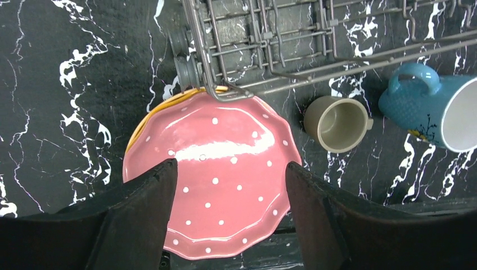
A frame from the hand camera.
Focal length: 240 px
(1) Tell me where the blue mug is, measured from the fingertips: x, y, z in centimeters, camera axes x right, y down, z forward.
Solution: (21.3, -5.4, 11.2)
